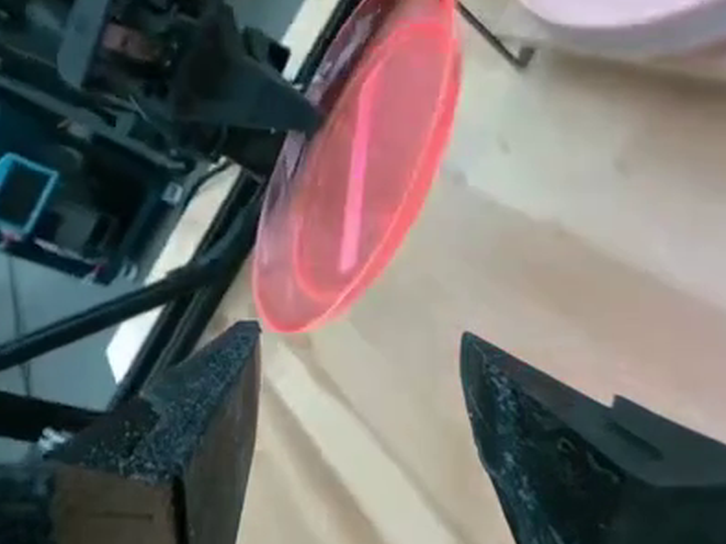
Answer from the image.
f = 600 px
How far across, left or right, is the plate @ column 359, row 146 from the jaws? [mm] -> right 20
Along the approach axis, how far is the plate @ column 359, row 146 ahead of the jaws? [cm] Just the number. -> 18.5
